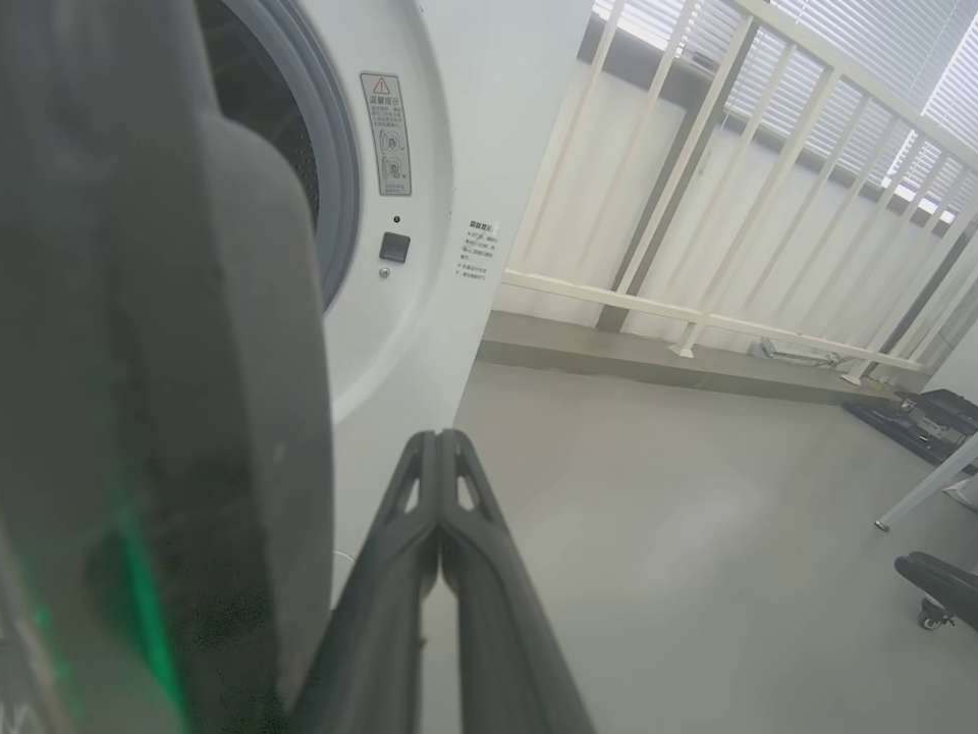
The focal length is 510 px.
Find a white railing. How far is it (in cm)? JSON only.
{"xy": [825, 317], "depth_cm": 150.9}
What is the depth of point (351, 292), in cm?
40.4
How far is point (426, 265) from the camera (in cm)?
41.0
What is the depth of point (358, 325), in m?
0.419
